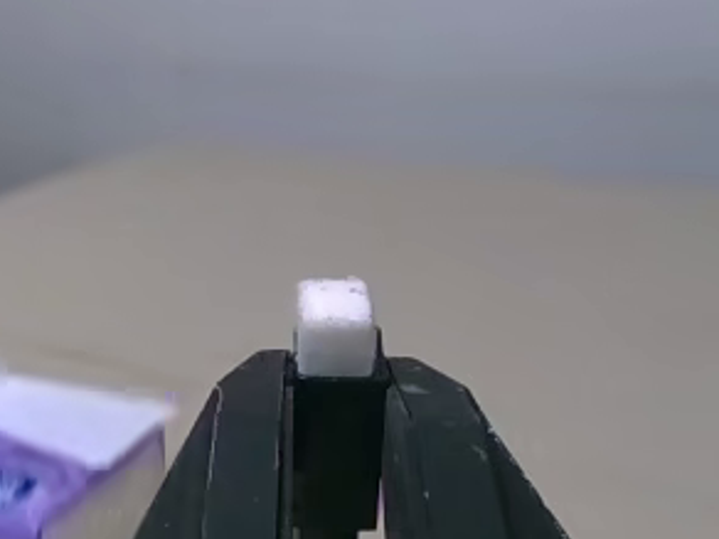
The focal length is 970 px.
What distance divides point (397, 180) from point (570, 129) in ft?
1.417

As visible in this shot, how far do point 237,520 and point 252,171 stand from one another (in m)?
1.076

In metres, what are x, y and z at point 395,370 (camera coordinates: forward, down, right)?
(0.119, 0.012, 0.004)

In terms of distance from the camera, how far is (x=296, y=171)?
1.146 meters

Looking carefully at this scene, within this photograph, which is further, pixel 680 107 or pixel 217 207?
pixel 680 107

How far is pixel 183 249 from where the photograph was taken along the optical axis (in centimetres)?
85.8

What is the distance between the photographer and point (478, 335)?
0.665 meters

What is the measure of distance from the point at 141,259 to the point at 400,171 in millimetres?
393

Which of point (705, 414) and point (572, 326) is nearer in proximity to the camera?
point (705, 414)

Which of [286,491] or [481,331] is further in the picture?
[481,331]

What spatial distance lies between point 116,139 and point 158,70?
16.9 cm

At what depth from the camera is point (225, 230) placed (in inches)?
36.13

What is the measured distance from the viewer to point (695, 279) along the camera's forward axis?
0.771 metres

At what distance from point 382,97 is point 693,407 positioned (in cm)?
103.2

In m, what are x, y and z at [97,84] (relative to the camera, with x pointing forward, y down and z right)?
(1.751, -0.340, -0.481)

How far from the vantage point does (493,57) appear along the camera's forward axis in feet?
4.729

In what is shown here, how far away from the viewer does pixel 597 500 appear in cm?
47.2

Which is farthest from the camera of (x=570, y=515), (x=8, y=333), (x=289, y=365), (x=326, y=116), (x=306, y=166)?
(x=326, y=116)

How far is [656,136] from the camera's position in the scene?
1385mm

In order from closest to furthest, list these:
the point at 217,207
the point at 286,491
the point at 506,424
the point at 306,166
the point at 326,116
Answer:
the point at 286,491 < the point at 506,424 < the point at 217,207 < the point at 306,166 < the point at 326,116

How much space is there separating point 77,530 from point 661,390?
36.4cm

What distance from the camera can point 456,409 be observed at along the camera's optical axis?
0.110 metres

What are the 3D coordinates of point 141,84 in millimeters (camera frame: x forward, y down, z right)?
(1711, -329, -389)
